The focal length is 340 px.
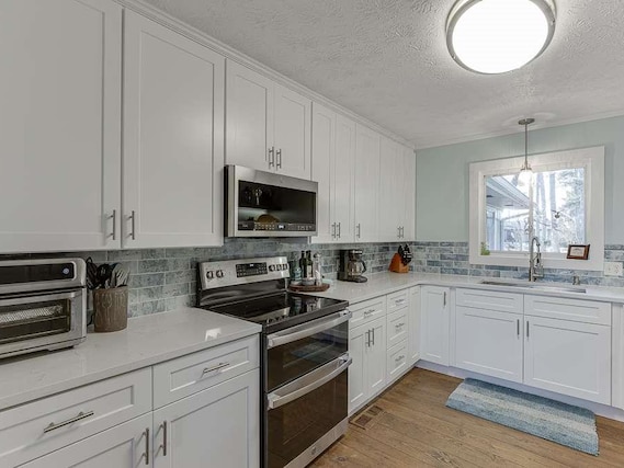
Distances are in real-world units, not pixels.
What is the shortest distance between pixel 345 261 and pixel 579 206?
6.99 feet

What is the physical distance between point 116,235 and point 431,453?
2221 mm

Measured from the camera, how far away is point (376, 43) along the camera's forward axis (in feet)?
6.02

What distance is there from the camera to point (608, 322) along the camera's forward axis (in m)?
2.54

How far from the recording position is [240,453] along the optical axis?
1.57 m

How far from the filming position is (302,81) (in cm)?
229

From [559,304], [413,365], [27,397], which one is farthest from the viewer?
[413,365]

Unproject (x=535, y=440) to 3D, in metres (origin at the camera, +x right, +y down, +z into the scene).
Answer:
(1.49, 1.38, 2.34)

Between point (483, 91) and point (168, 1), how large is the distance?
210 centimetres

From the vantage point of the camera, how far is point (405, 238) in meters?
3.77

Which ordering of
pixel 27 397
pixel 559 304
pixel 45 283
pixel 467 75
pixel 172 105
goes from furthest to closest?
1. pixel 559 304
2. pixel 467 75
3. pixel 172 105
4. pixel 45 283
5. pixel 27 397

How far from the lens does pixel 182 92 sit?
164cm

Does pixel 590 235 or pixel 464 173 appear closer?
pixel 590 235

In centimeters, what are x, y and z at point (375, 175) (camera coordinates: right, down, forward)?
(60, -55, 324)

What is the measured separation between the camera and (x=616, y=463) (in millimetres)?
2135

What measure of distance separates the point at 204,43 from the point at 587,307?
3.15m

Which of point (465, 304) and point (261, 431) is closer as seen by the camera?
point (261, 431)

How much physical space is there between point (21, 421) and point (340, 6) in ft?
6.36

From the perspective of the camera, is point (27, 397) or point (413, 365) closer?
point (27, 397)

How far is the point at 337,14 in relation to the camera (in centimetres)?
160

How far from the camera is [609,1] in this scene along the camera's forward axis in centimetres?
152

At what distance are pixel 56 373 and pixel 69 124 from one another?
90cm

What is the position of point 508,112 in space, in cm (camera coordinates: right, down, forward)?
(163, -102, 290)
